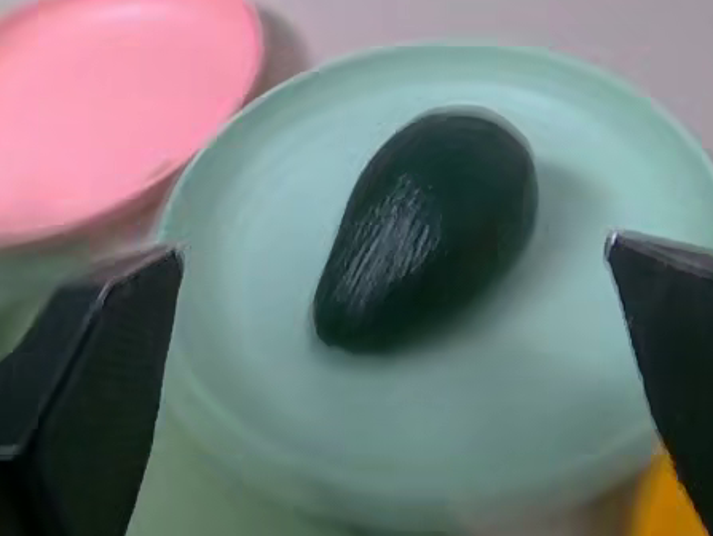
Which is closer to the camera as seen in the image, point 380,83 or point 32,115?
point 380,83

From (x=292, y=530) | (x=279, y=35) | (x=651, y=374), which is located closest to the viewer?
(x=651, y=374)

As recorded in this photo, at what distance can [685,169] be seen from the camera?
0.714 ft

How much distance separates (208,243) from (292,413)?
0.252 feet

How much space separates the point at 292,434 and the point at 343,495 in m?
0.02

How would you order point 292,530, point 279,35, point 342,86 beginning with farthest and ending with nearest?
point 279,35, point 342,86, point 292,530

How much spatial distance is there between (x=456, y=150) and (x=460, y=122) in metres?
0.01

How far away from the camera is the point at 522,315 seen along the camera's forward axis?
20.7cm

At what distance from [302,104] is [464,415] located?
5.88 inches

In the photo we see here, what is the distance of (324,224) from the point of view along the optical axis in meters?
0.24

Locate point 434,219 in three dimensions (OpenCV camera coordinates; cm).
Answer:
(2.3, -1.5, 19.1)

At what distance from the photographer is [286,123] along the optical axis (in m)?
0.27

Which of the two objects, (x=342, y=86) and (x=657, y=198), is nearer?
(x=657, y=198)

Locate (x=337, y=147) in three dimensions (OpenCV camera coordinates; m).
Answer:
(-0.008, -0.051, 0.262)

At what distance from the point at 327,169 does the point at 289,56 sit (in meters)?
0.09

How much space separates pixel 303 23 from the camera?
1.083 ft

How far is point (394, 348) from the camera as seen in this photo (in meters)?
0.21

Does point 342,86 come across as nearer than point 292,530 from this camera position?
No

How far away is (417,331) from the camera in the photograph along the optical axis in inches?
8.01

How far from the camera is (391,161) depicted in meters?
0.20

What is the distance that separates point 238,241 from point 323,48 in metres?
0.13

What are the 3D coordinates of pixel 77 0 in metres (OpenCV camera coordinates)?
(-0.163, -0.155, 0.349)

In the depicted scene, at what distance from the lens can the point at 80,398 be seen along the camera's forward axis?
0.208 feet
